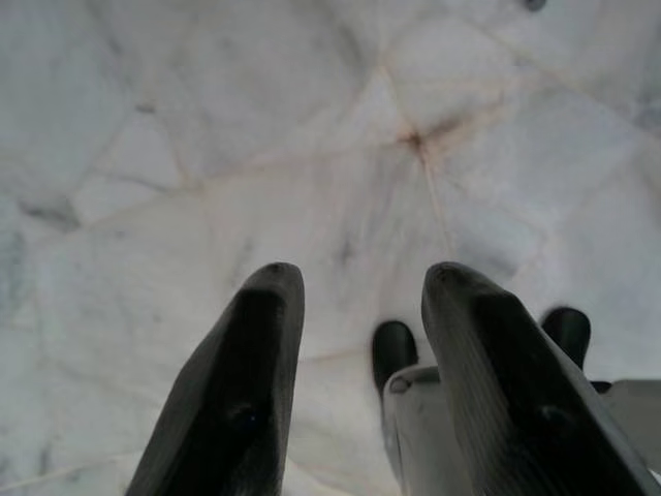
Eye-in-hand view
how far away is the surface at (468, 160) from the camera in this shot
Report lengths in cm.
69.1cm
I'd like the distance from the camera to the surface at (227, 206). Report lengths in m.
0.715m
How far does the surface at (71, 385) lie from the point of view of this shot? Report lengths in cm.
71.8cm
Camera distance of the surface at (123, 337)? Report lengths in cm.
71.7cm
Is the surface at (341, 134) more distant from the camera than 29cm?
yep
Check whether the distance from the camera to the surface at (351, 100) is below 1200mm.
yep
